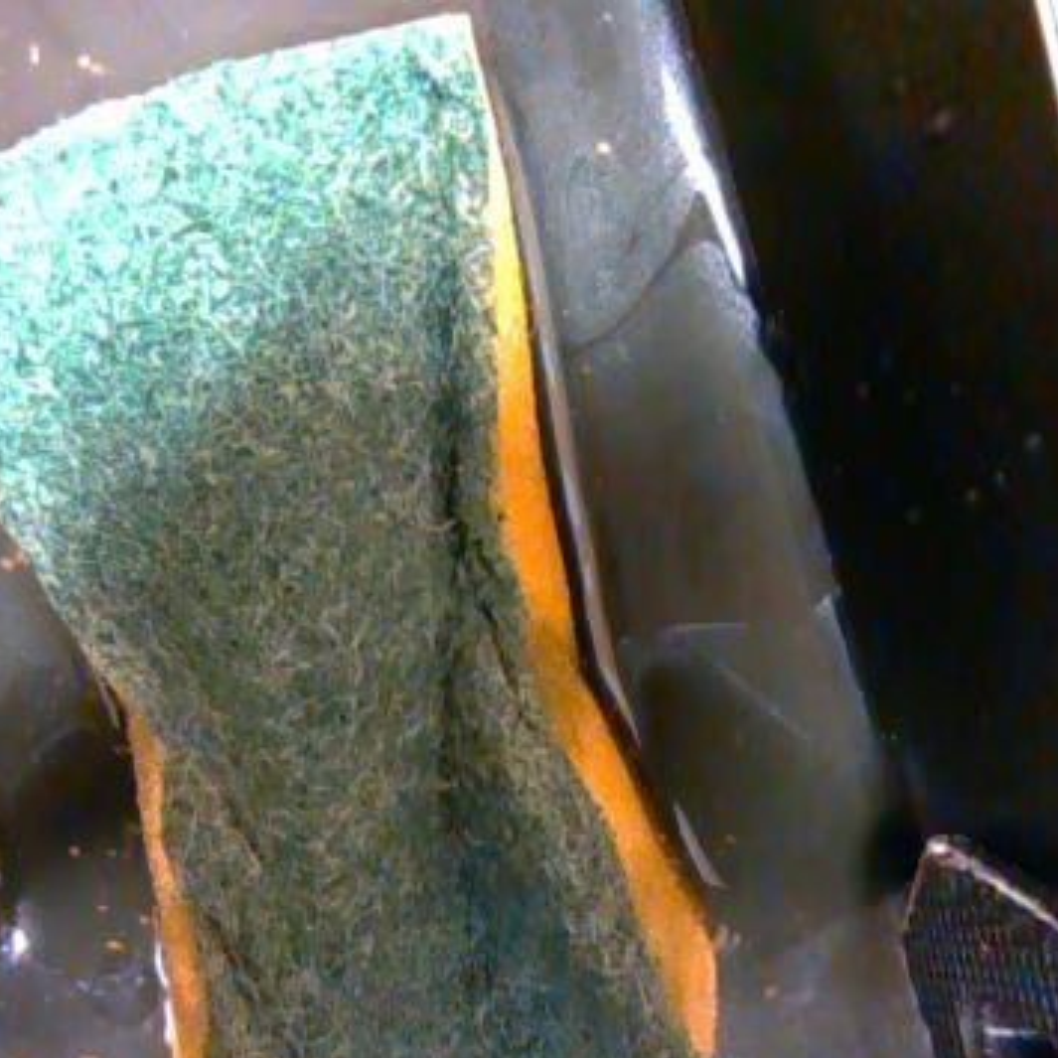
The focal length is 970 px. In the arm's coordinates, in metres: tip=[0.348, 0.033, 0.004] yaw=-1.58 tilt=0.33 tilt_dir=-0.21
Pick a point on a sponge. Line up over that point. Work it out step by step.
Sponge: pixel (195, 314)
Spot straight below the gripper: (439, 885)
Error right in the picture: about -0.022 m
Error up in the picture: about 0.055 m
Picture right, in the arm's axes = (cos(yaw), sin(yaw)) = (cos(-1.58), sin(-1.58)) = (-0.009, -1.000)
Picture up, in the arm's axes = (-sin(yaw), cos(yaw)) = (1.000, -0.009)
Move = error right * picture right + error up * picture up = -0.022 * (-0.009, -1.000) + 0.055 * (1.000, -0.009) = (0.055, 0.022) m
Target = tip + move = (0.348, 0.033) + (0.055, 0.022) = (0.403, 0.055) m
Distance to move = sqrt(0.055^2 + 0.022^2) = 0.059 m
Lined up already (within 0.02 m)? 0.059 >= 0.02, so no
